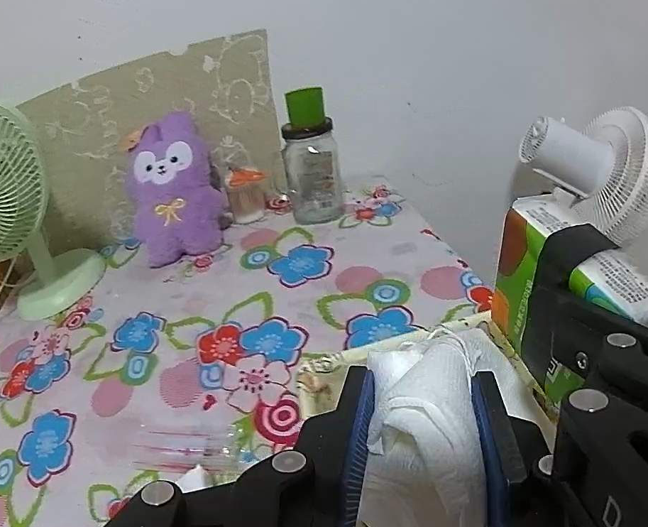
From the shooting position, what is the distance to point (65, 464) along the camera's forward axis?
326mm

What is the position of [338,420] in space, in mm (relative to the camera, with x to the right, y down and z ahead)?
(2, 33, 89)

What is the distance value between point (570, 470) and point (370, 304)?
0.393m

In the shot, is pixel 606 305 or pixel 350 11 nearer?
pixel 606 305

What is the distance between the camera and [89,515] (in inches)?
10.99

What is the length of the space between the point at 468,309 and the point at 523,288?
0.967 feet

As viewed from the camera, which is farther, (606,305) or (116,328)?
(116,328)

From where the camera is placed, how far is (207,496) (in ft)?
0.244

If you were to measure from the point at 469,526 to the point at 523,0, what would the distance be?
2.745ft

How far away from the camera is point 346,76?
66.8 cm

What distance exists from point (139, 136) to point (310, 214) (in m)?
0.295

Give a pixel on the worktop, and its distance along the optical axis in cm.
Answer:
[342, 282], 49.2 cm

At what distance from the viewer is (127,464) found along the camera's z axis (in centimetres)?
32.3

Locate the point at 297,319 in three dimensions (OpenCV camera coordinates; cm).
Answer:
(-2.9, 5.7, 45.2)

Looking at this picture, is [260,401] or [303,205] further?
[303,205]

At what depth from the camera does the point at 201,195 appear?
0.599 m

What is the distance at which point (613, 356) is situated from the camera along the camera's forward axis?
72 mm

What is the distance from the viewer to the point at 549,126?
613 millimetres
